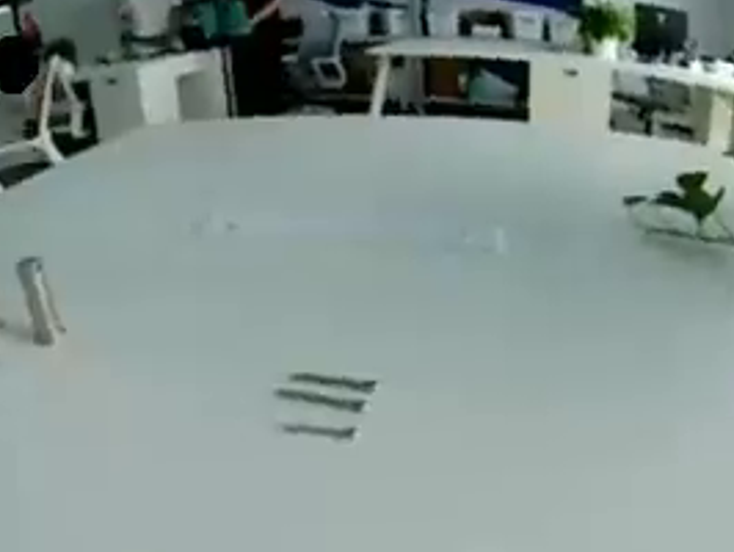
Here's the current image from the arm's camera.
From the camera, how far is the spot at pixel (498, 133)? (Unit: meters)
About 0.969 meters
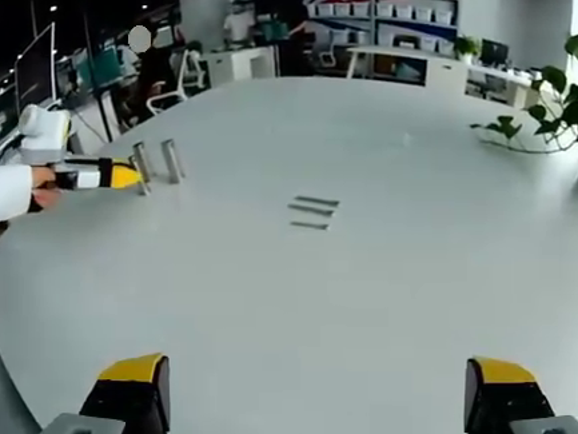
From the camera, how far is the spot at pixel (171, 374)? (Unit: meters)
About 0.173 meters
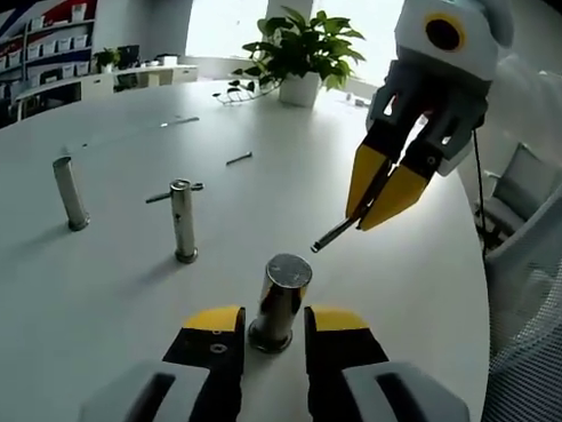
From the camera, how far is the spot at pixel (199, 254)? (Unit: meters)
About 0.179 meters
